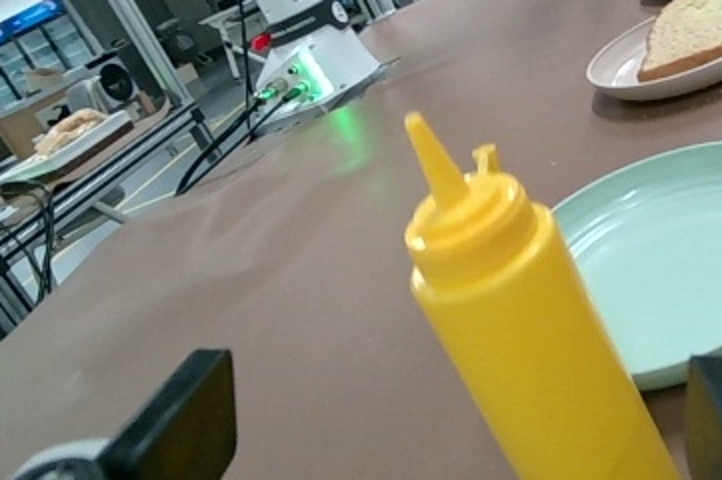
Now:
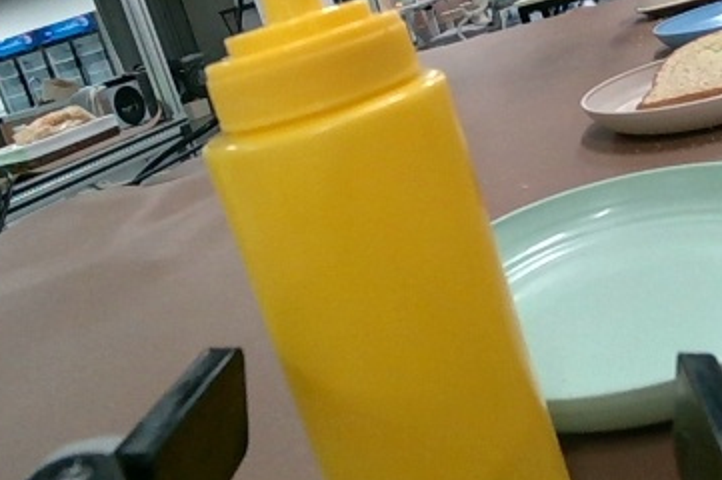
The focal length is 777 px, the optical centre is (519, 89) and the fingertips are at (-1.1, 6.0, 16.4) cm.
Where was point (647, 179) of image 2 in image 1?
[662, 161]
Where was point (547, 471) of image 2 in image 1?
[652, 443]
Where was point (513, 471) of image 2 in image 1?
[634, 450]
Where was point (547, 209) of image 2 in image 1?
[586, 196]
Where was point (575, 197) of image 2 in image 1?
[606, 183]
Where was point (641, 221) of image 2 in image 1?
[663, 196]
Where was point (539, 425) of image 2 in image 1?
[644, 415]
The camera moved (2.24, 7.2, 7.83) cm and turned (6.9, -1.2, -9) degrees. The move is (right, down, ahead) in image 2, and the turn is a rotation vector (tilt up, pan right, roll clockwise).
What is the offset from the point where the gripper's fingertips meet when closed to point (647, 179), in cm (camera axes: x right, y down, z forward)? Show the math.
In image 1: (662, 161)
Lens distortion: small
With the camera's turn undone = (662, 161) rotated by (-6.9, 1.2, 9) degrees = (661, 281)
Shift in y = 281 - 179 = 102 px
Pixels from centre = 281 - 89 = 192 px
Depth = (focal length × move down - pixels from centre × move ahead) / shift = (777 × 7.2 - 192 × 7.83) / 102 = (5594.4 - 1503.36) / 102 = 4091.04 / 102 = 40.1 cm
Right of the camera = (x - centre x) × depth / focal length = (647 - 519) × 40.1 / 777 = 6.6 cm
Down from the camera = (y - centre y) × depth / focal length = (179 - 89) × 40.1 / 777 = 4.6 cm
Offset = (right, down, depth) - fingertips = (6.6, 4.6, 40.1) - (-1.1, 6.0, 16.4) = (7.7, -1.4, 23.7) cm
Between the fingers? no
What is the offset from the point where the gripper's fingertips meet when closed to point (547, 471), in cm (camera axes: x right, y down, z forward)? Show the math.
In image 1: (652, 443)
Lens distortion: small
With the camera's turn undone = (652, 443) rotated by (-6.9, 1.2, 9) degrees = (609, 584)
Shift in y = 584 - 471 = 113 px
Pixels from centre = 584 - 89 = 495 px
Depth = (focal length × move down - pixels from centre × move ahead) / shift = (777 × 7.2 - 495 × 7.83) / 113 = (5594.4 - 3875.85) / 113 = 1718.55 / 113 = 15.2 cm
Right of the camera = (x - centre x) × depth / focal length = (547 - 519) × 15.2 / 777 = 0.5 cm
Down from the camera = (y - centre y) × depth / focal length = (471 - 89) × 15.2 / 777 = 7.5 cm
Offset = (right, down, depth) - fingertips = (0.5, 7.5, 15.2) - (-1.1, 6.0, 16.4) = (1.6, 1.5, -1.2) cm
Between the fingers? maybe
